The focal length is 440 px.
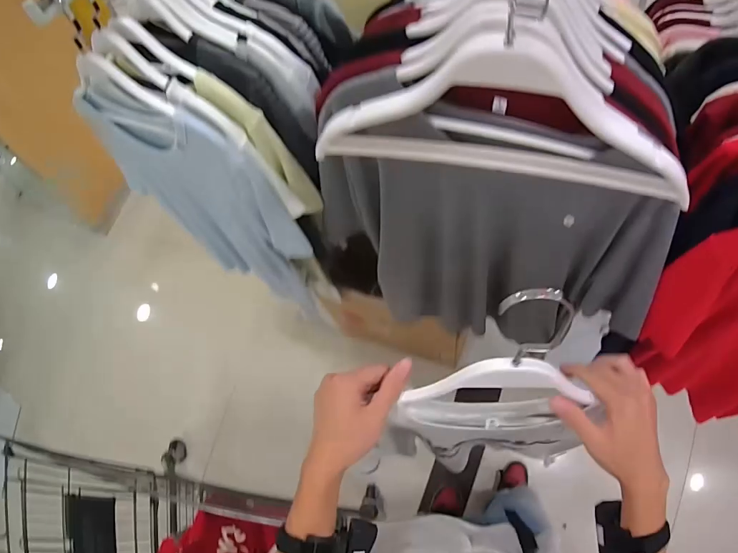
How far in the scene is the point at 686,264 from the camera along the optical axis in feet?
1.349

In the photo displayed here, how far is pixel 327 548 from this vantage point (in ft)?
1.238

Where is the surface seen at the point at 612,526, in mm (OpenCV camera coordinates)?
(255, 266, 358)

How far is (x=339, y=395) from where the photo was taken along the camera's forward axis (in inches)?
15.93

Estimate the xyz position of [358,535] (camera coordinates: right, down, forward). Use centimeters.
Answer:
(-1.5, 27.3, 40.7)

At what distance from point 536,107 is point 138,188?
0.672 metres

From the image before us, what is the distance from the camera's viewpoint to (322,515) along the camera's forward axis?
380 millimetres

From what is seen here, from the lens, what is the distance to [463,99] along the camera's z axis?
16.08 inches

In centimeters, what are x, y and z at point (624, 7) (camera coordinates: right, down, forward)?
(47.1, -52.2, 61.3)

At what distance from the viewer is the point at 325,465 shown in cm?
39.0

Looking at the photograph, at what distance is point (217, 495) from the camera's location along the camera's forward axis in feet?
3.143

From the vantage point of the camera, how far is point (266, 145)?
1.624 feet

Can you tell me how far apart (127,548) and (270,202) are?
3.212 ft

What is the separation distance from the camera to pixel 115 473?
859mm
